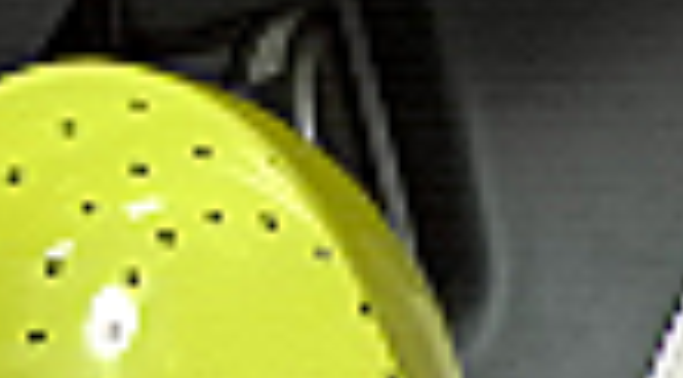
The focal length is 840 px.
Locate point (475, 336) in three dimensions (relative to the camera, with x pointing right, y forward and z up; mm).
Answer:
(66, 415, -72)

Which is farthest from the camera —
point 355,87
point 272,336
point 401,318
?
point 355,87

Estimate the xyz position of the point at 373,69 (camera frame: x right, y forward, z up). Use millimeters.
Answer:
(15, 391, 57)

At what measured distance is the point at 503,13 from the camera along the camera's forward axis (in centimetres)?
39.2

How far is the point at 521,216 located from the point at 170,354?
0.834ft

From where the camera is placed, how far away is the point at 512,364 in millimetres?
415

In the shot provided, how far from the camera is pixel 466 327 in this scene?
1.350ft

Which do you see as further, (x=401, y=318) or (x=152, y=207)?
(x=152, y=207)

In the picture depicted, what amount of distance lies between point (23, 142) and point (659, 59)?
11.64 inches

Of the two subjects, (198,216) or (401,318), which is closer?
(401,318)

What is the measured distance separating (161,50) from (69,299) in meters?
0.318

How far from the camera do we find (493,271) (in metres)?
0.409

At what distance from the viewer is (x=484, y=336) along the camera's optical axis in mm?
416

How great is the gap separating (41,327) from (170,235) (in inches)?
1.37

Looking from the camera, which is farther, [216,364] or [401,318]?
[216,364]

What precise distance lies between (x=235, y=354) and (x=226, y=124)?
5.2cm

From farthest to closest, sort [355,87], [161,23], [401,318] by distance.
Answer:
1. [161,23]
2. [355,87]
3. [401,318]

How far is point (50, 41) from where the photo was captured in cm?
50.3

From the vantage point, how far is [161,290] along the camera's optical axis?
18.0cm

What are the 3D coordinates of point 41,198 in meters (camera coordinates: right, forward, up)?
(-0.061, 0.174, -0.002)

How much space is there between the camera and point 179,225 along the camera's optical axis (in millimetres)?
176

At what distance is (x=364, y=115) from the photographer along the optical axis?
38.3 centimetres

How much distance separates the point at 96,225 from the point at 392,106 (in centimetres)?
23.7
